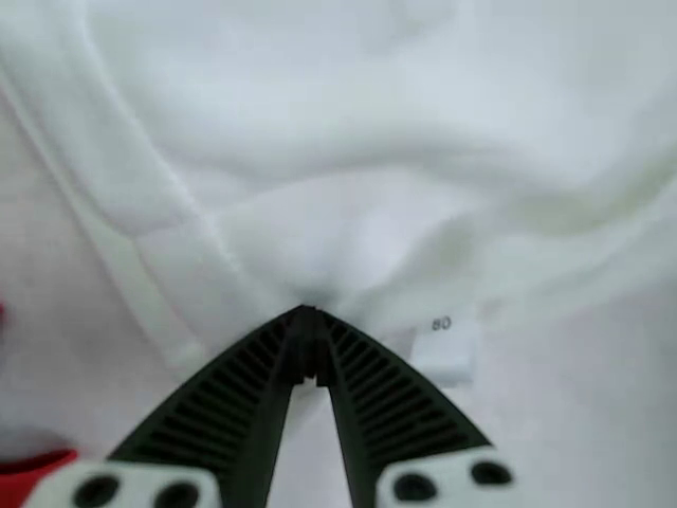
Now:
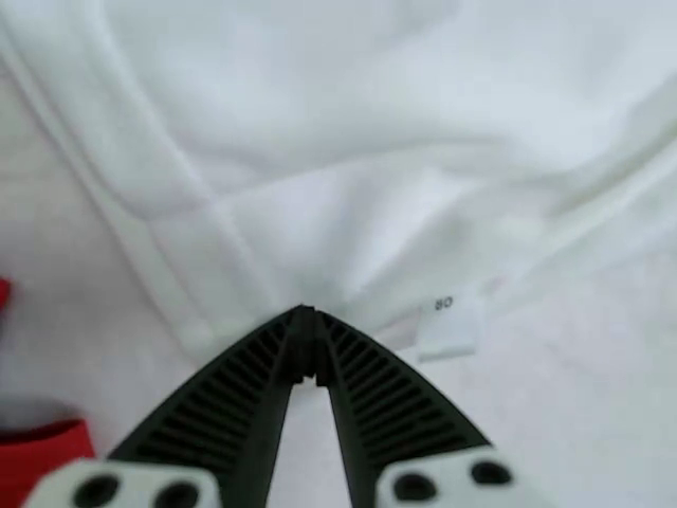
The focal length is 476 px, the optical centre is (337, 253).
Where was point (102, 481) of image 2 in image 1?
on the gripper
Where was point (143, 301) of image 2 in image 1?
[134, 323]
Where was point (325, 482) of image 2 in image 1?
out of view
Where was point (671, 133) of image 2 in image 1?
out of view
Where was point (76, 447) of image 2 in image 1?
hidden
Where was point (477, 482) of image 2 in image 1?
on the gripper
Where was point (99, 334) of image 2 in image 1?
[90, 360]
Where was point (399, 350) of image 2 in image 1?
hidden
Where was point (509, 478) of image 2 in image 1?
on the gripper
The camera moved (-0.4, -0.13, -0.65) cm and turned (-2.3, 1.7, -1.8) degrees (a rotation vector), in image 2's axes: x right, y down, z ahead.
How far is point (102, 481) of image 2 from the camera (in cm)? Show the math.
Same point in image 1: it moves with the camera, so can't triangulate
Estimated depth ≈ 8.1 cm
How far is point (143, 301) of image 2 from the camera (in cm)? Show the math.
Same point in image 1: (134, 323)
Lens distortion: small
Without the rotation = (134, 323) rotated by (2.3, -1.7, 1.8) degrees = (116, 298)
Disparity in x = 116 − 143 = -27 px
Pixels from centre = 116 − 337 = -221 px
Depth = (focal length × move right − pixels from centre × move ahead) / disparity = (476 × (-0.4) − (-221) × (-0.65)) / (-27) = (-190.4 − 143.65) / (-27) = -334.05 / (-27) = 12.4 cm
